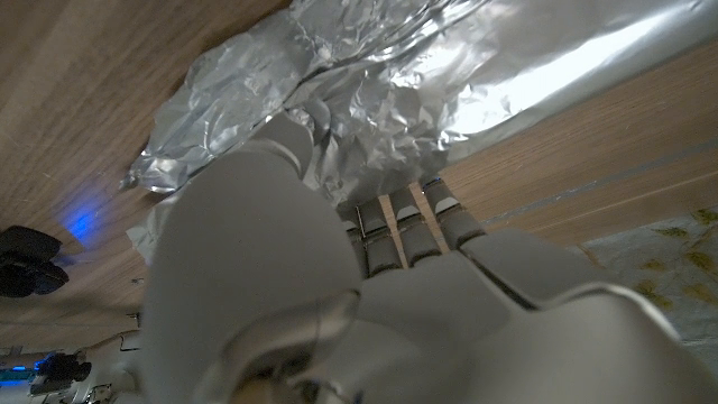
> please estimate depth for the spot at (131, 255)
0.262 m
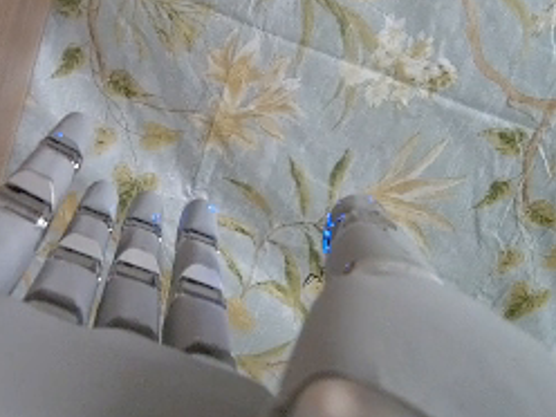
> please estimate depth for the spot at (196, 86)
0.462 m
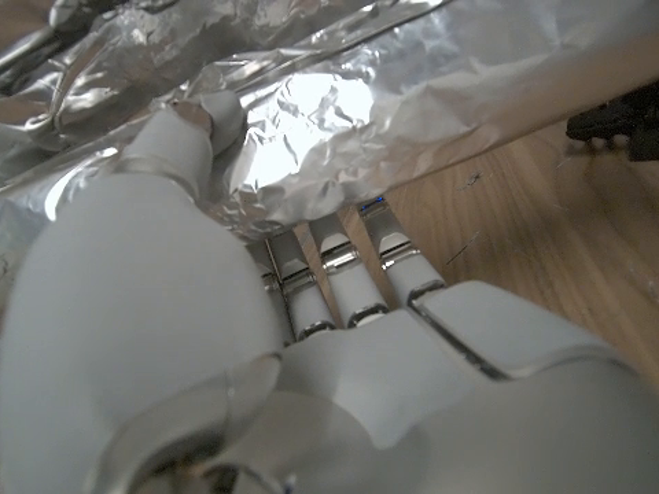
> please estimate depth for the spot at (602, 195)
0.217 m
